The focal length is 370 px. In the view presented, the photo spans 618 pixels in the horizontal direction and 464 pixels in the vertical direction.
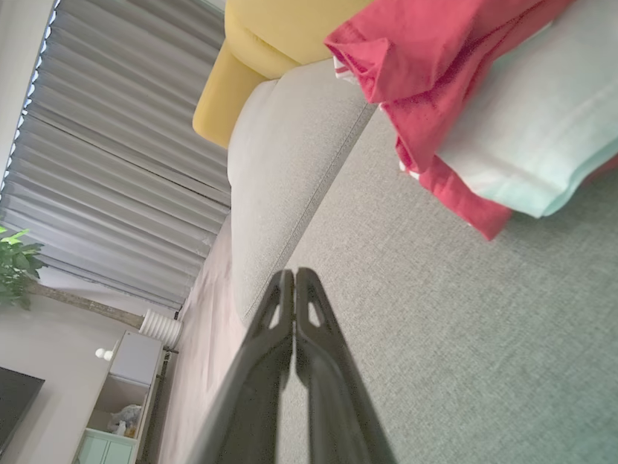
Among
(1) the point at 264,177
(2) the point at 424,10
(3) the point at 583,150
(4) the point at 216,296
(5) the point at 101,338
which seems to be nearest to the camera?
(3) the point at 583,150

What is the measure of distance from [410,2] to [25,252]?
11.621 ft

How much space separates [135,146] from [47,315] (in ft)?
5.63

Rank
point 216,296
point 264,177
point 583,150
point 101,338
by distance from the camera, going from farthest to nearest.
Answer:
point 101,338
point 216,296
point 264,177
point 583,150

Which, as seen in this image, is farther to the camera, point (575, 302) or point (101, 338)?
point (101, 338)

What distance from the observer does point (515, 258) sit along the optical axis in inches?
6.34

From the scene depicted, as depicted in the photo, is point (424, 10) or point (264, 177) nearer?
point (424, 10)

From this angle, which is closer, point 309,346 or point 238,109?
point 309,346

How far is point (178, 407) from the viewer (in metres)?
2.25

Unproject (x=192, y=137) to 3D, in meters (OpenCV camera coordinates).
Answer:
(-1.116, -0.899, 3.489)

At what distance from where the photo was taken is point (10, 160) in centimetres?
325.5

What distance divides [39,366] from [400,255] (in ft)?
10.86

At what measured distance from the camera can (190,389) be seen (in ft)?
7.17

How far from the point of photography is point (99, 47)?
3.11m

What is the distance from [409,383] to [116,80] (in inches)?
149.20

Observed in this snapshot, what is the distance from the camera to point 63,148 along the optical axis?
10.876 feet

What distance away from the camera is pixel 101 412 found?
8.175ft

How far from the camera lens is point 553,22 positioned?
144mm

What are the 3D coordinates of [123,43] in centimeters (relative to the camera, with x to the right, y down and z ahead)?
(-160.0, -162.7, 313.8)

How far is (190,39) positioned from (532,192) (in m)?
3.69

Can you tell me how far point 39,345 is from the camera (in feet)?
9.01

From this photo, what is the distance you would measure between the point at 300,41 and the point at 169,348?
2939 millimetres

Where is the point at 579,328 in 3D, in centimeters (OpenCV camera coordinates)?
(9.5, 3.4, 12.9)
